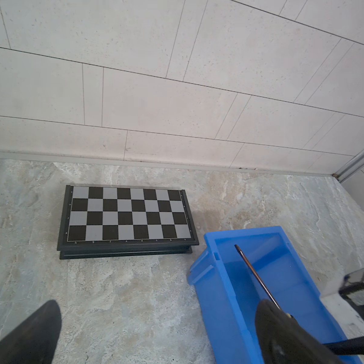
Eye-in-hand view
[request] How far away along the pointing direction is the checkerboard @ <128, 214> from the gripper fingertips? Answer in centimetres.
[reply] Roughly 25.6cm.
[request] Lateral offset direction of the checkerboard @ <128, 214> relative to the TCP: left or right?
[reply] Left.
